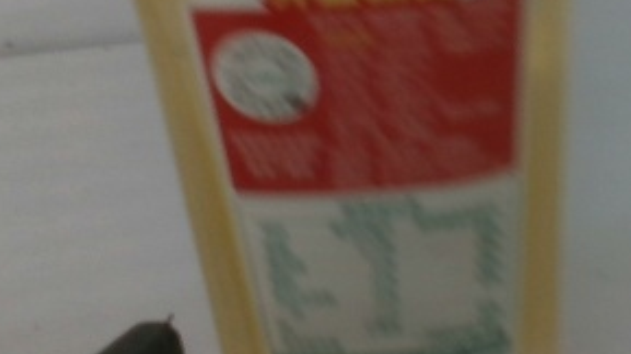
1. Which one is closer up, the juice bottle seen at (x=367, y=134) or the point at (x=219, y=287)?
The juice bottle seen at (x=367, y=134).
2. How far off is the point at (x=621, y=274) from whoever took this picture?
Approximately 0.245 m.
3. Let me know the depth of the point at (x=302, y=66).
Approximately 0.125 m.
4. The point at (x=55, y=289) and the point at (x=284, y=293): which one is nearer to the camera?
The point at (x=284, y=293).
